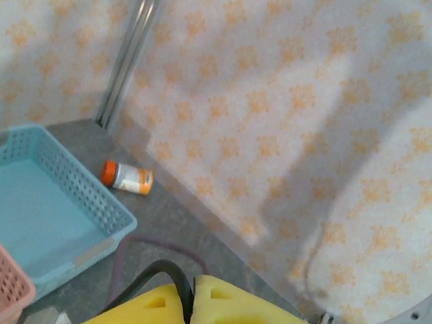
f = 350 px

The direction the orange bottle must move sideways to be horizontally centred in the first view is right.
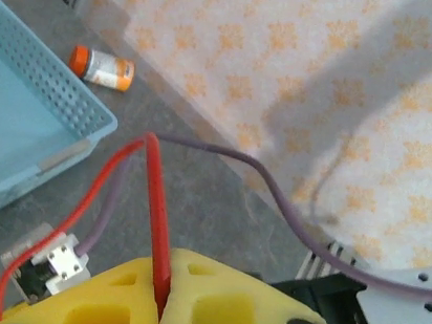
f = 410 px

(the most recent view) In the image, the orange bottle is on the left.
